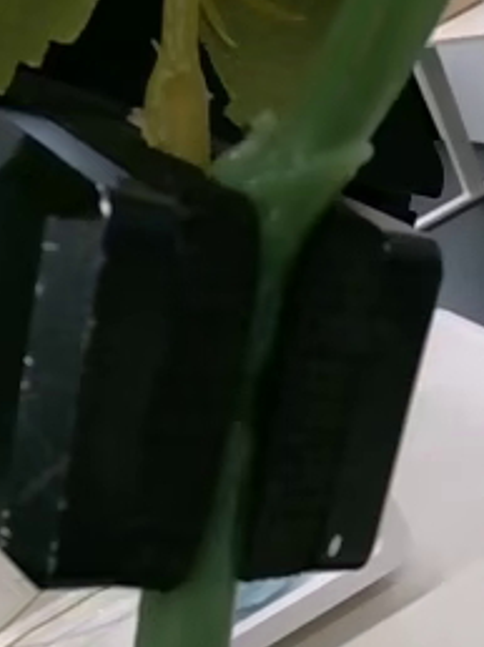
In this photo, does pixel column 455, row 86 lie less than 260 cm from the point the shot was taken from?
No
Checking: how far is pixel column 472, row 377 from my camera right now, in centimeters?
The depth is 89.9 cm.
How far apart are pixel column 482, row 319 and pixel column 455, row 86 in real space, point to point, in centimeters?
That's roughly 138.6 cm.
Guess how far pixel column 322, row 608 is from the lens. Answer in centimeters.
It's roughly 65.4 cm from the lens.
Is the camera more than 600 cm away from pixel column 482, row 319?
No
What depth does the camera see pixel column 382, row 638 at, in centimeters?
Looks like 63.2 cm.
